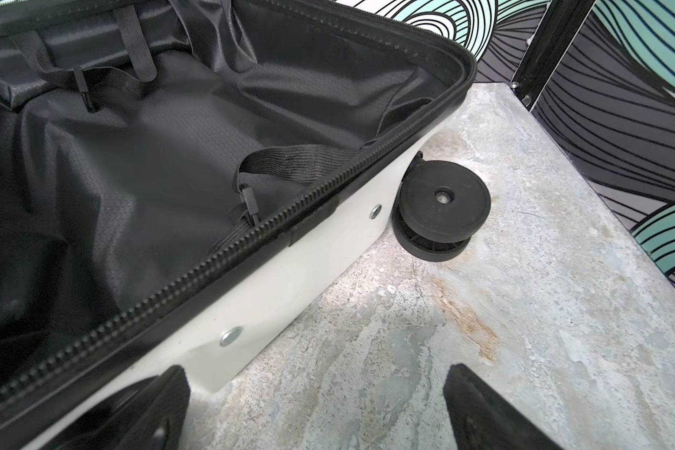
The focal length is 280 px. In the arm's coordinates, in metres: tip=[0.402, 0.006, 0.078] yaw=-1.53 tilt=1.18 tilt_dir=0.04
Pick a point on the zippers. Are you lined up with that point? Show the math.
Zippers: at (183, 278)
Spot straight below the gripper: (308, 418)
Offset right in the image ≈ -0.041 m
Offset up in the image ≈ 0.022 m
Image right, in the arm's axes = (cos(yaw), sin(yaw)) = (cos(-1.53), sin(-1.53)) = (0.041, -0.999)
Image up, in the arm's axes = (-sin(yaw), cos(yaw)) = (0.999, 0.041)
Move = offset right · image right + offset up · image up = -0.041 · (0.041, -0.999) + 0.022 · (0.999, 0.041) = (0.020, 0.042) m
Target = tip + move = (0.402, 0.006) + (0.020, 0.042) = (0.422, 0.048) m
Length of the move = √(0.020² + 0.042²) = 0.047 m
Lined up (within 0.02 m)? 0.047 ≥ 0.02, so no
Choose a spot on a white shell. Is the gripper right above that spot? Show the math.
White shell: at (263, 286)
Spot straight below the gripper: (308, 418)
Offset right in the image ≈ -0.021 m
Offset up in the image ≈ 0.039 m
Image right, in the arm's axes = (cos(yaw), sin(yaw)) = (cos(-1.53), sin(-1.53)) = (0.041, -0.999)
Image up, in the arm's axes = (-sin(yaw), cos(yaw)) = (0.999, 0.041)
Move = offset right · image right + offset up · image up = -0.021 · (0.041, -0.999) + 0.039 · (0.999, 0.041) = (0.038, 0.023) m
Target = tip + move = (0.402, 0.006) + (0.038, 0.023) = (0.440, 0.029) m
Length of the move = √(0.038² + 0.023²) = 0.044 m
Lined up (within 0.02 m)? 0.044 ≥ 0.02, so no
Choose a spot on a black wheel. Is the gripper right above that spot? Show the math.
Black wheel: at (441, 210)
Spot straight below the gripper: (308, 418)
Offset right in the image ≈ 0.090 m
Offset up in the image ≈ 0.108 m
Image right, in the arm's axes = (cos(yaw), sin(yaw)) = (cos(-1.53), sin(-1.53)) = (0.041, -0.999)
Image up, in the arm's axes = (-sin(yaw), cos(yaw)) = (0.999, 0.041)
Move = offset right · image right + offset up · image up = 0.090 · (0.041, -0.999) + 0.108 · (0.999, 0.041) = (0.112, -0.085) m
Target = tip + move = (0.402, 0.006) + (0.112, -0.085) = (0.514, -0.079) m
Length of the move = √(0.112² + (-0.085)²) = 0.141 m
Lined up (within 0.02 m)? 0.141 ≥ 0.02, so no
